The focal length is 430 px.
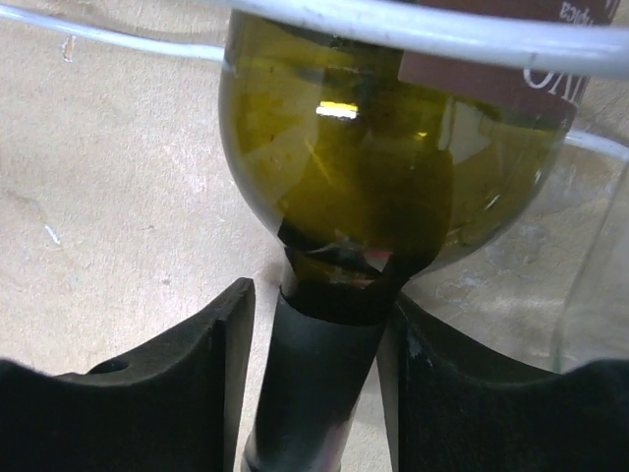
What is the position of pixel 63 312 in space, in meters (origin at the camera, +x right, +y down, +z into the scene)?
(-0.108, 0.033, 0.182)

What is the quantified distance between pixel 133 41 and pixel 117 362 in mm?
120

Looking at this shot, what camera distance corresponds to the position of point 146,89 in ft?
0.50

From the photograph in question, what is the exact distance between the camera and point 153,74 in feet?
0.50

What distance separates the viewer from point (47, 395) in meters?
0.04

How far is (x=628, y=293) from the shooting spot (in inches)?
5.32

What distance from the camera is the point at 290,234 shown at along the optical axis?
0.10 m

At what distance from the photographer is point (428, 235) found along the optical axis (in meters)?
0.09

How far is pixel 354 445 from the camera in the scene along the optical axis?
0.549ft

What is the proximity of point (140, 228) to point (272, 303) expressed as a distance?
59 mm

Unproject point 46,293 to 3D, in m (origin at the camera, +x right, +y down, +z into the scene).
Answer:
(-0.115, 0.025, 0.182)

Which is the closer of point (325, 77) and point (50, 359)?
point (325, 77)

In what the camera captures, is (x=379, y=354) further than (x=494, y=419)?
Yes

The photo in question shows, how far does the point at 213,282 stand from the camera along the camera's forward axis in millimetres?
165

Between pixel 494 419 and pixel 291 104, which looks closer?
pixel 494 419

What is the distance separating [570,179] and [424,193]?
75 millimetres

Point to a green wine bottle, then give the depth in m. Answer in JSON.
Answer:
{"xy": [383, 147], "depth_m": 0.080}

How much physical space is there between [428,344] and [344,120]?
4.7 cm
